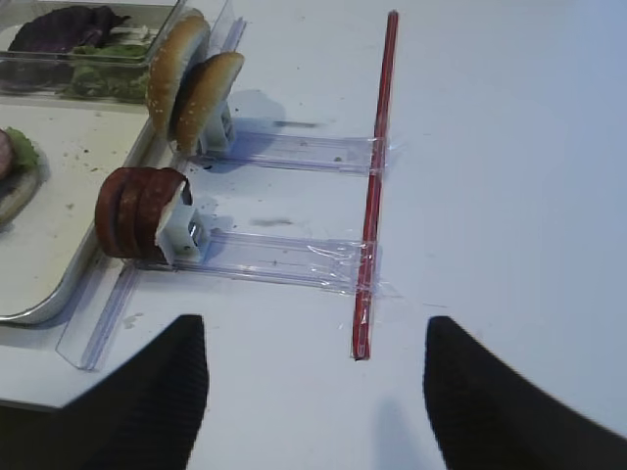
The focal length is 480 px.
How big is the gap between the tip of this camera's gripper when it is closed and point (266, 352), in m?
0.191

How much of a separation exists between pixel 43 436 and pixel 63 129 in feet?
1.390

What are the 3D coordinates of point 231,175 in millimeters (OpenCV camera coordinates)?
(-70, -37, 394)

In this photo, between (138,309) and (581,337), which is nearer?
(581,337)

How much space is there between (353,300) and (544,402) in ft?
0.795

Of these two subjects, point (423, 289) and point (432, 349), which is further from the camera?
point (423, 289)

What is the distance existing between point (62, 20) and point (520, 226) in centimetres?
46.3

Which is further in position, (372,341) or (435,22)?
(435,22)

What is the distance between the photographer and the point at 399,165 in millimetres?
393

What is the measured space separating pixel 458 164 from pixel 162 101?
9.19 inches

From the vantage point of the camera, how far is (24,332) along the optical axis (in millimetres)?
316

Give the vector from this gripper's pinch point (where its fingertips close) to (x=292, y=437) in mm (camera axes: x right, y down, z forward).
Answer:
(-13, 89, 151)

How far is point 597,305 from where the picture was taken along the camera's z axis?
0.311 metres

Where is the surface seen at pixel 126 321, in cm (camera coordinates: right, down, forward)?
(-12.5, 6.7, 31.8)

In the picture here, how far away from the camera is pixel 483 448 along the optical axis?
0.083 meters

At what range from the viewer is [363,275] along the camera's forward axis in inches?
13.06

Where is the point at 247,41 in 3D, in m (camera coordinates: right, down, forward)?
(-0.073, -0.190, 0.512)

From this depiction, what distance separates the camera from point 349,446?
26.6 cm

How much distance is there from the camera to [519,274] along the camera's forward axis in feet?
1.074

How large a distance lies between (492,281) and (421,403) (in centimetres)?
9.9

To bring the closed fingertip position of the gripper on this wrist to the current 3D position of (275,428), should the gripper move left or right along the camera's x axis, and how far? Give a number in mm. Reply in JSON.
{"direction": "left", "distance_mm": 23}

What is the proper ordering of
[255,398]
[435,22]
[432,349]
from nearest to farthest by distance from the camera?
1. [432,349]
2. [255,398]
3. [435,22]

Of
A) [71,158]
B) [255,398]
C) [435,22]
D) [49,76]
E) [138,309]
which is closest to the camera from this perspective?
[255,398]

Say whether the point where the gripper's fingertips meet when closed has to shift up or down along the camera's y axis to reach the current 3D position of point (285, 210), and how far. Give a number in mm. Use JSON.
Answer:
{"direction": "up", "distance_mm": 41}

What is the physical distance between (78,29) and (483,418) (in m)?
0.512

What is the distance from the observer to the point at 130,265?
0.344 metres

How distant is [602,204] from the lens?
361 millimetres
